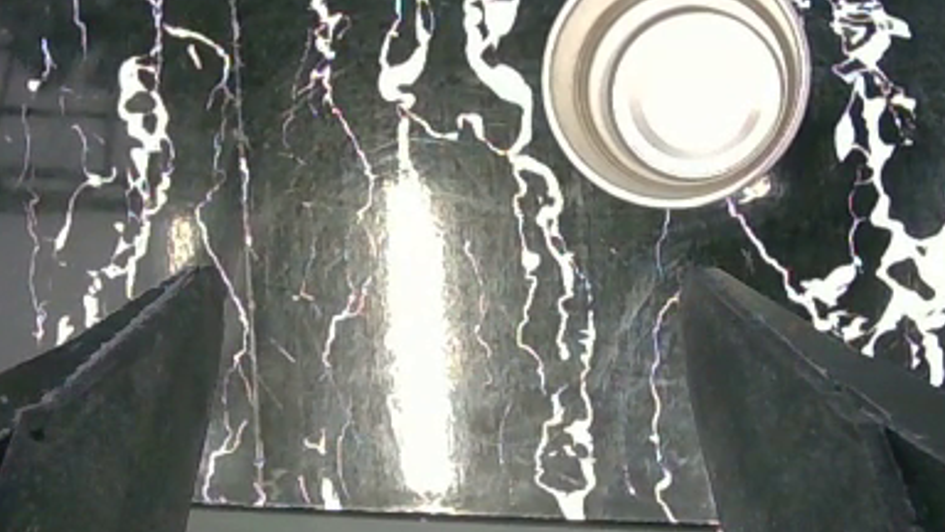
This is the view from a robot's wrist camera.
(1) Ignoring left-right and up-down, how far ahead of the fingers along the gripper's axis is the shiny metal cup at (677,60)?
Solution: 18.2 centimeters more.
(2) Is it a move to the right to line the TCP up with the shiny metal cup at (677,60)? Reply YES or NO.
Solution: YES
